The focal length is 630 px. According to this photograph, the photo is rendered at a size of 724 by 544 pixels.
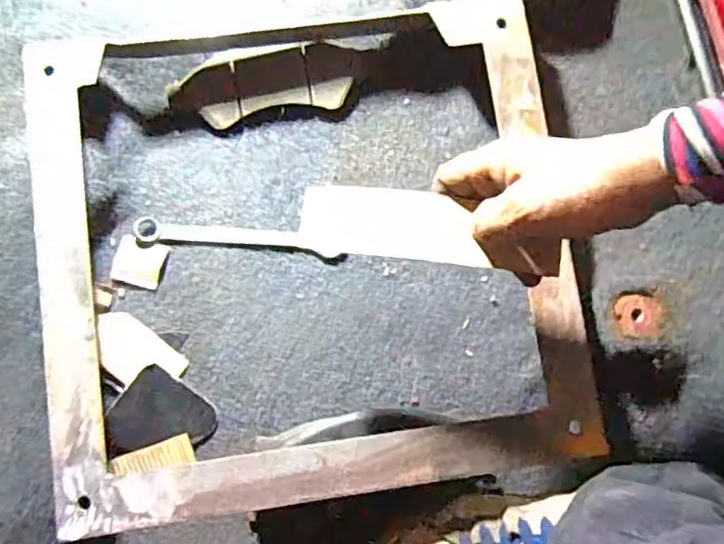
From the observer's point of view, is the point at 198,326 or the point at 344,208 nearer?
the point at 344,208

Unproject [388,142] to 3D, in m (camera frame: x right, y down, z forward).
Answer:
(0.023, -0.116, 0.565)

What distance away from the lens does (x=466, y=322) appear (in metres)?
0.547

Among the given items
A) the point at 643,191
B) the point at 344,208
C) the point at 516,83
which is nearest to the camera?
the point at 643,191

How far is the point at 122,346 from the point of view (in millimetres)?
506

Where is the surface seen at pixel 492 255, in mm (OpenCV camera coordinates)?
(83, -11, 407)

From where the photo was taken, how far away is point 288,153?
0.556 metres

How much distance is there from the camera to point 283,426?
0.515 meters

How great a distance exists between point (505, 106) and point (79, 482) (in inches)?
16.79

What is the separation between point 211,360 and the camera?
519mm

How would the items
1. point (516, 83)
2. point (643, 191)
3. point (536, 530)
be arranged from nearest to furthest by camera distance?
1. point (643, 191)
2. point (536, 530)
3. point (516, 83)

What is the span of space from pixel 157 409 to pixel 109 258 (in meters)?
0.134

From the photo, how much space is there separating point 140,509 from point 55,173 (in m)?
0.253

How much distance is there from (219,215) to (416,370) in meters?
0.214

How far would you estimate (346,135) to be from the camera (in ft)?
1.846

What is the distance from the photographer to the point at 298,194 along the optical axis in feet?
1.819

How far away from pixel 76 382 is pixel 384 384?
0.787 feet

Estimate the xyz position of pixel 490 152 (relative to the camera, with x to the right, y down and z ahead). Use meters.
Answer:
(0.078, -0.073, 0.390)

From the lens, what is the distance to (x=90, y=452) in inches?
17.24

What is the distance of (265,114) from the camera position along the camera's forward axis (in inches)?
21.80

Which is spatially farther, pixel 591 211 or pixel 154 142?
pixel 154 142

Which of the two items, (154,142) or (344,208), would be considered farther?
(154,142)

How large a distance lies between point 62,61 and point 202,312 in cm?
22.6
